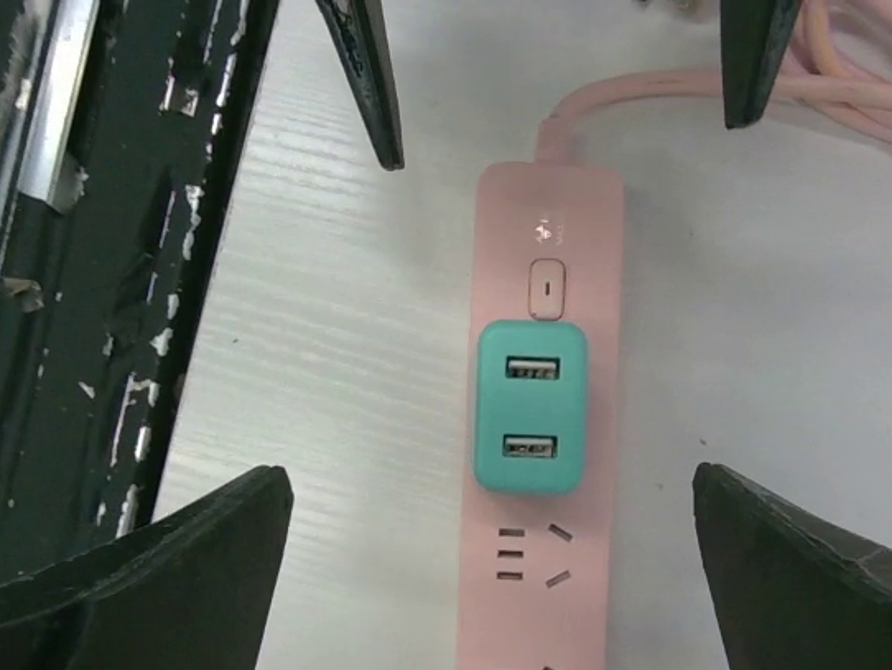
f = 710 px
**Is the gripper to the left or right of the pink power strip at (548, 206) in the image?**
left

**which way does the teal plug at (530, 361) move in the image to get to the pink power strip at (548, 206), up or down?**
up

